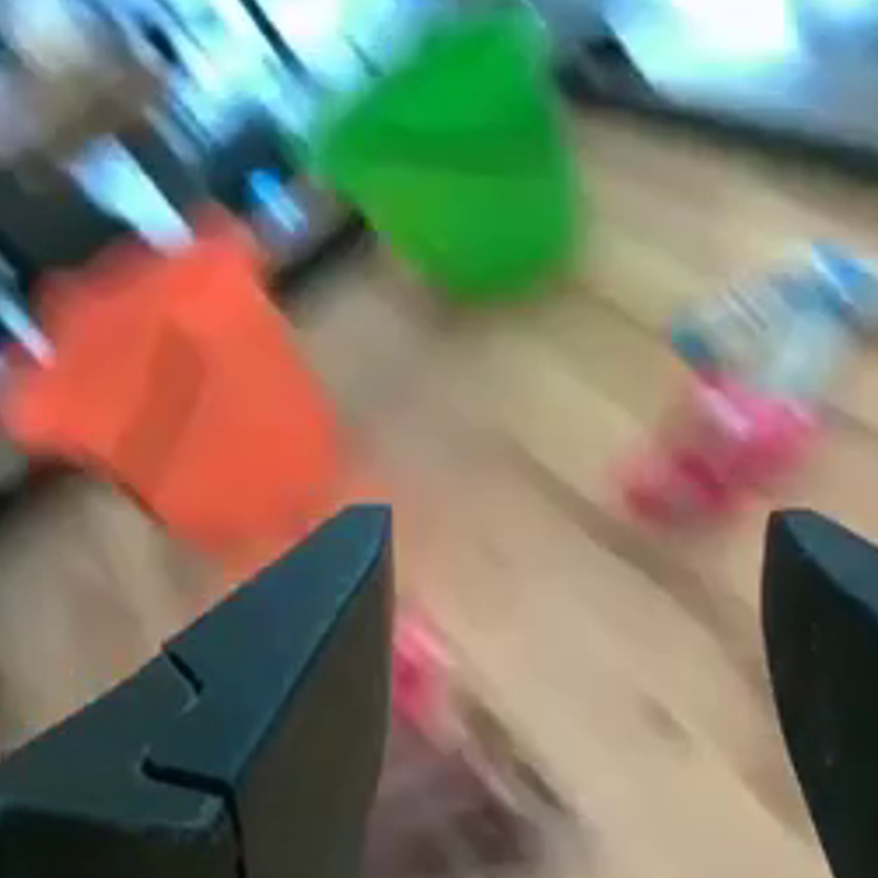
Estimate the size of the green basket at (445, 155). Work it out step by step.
True size ~ 16.4 cm
Opposite edges: (400, 64), (569, 255)
Apparent size = sqrt((569 - 400)**2 + (255 - 64)**2) = 255 px
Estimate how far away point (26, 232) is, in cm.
74.6
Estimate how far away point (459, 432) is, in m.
0.621
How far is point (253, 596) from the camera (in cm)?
8.5
